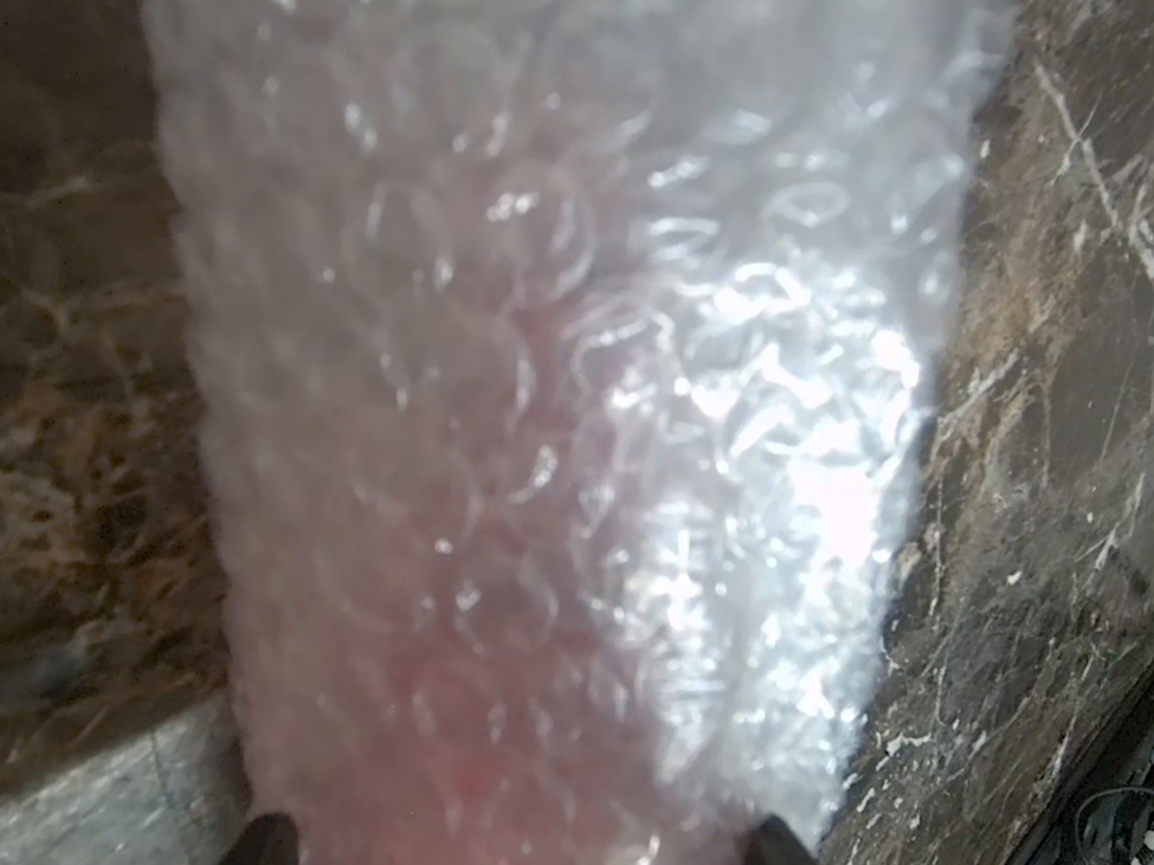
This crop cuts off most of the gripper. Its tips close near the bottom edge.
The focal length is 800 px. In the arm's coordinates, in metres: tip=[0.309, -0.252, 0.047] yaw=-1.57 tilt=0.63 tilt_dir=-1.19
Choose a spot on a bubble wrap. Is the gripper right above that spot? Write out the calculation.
Bubble wrap: pixel (573, 12)
Where the gripper would land: (512, 858)
Offset right in the image ≈ -0.002 m
Offset up in the image ≈ 0.085 m
Image right, in the arm's axes = (cos(yaw), sin(yaw)) = (cos(-1.57), sin(-1.57)) = (0.001, -1.000)
Image up, in the arm's axes = (-sin(yaw), cos(yaw)) = (1.000, 0.001)
Move = offset right * image right + offset up * image up = -0.002 * (0.001, -1.000) + 0.085 * (1.000, 0.001) = (0.085, 0.002) m
New position = tip + move = (0.309, -0.252) + (0.085, 0.002) = (0.394, -0.250) m
Distance to move = sqrt(0.085^2 + 0.002^2) = 0.085 m
Lined up (within 0.02 m)? 0.085 >= 0.02, so no
